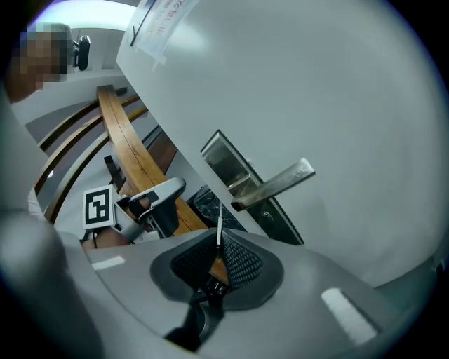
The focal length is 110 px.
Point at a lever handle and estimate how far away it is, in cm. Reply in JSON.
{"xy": [278, 181], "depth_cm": 12.1}
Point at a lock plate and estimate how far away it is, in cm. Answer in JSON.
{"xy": [231, 169], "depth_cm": 20.8}
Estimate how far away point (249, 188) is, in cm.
20.1
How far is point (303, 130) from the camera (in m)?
0.127
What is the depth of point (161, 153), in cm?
74.3
